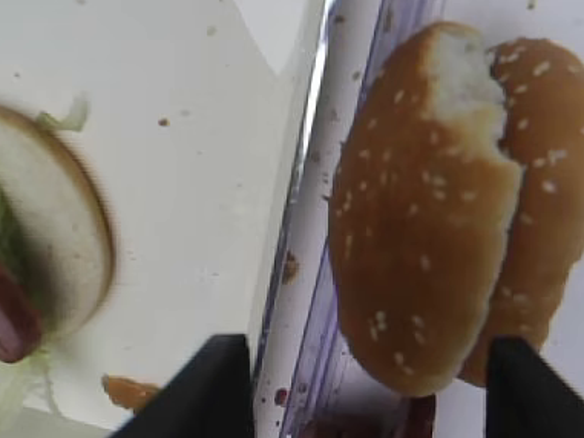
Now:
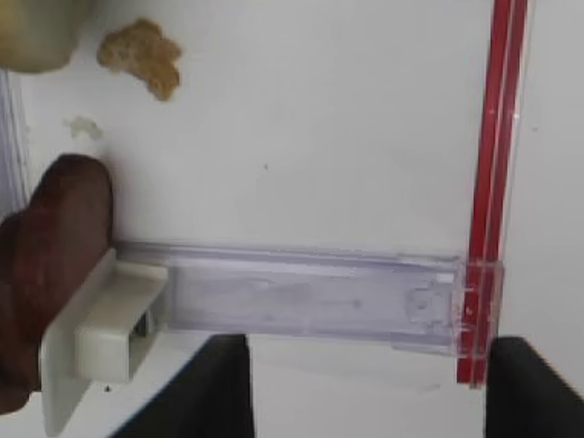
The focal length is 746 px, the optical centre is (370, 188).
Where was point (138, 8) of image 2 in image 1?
hidden
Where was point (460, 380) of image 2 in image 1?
out of view
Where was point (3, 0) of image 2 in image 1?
hidden
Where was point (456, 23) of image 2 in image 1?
out of view
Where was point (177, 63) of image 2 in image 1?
hidden
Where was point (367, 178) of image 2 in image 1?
out of view
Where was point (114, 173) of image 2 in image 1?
hidden
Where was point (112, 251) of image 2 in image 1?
out of view
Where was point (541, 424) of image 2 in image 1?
on the gripper
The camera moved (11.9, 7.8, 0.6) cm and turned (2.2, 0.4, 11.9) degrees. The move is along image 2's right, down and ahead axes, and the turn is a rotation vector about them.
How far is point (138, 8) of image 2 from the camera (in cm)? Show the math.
In image 1: hidden, so can't triangulate
Estimated depth ≈ 23.2 cm
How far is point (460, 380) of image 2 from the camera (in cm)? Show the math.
In image 1: out of view, so can't triangulate
Estimated depth ≈ 27.7 cm
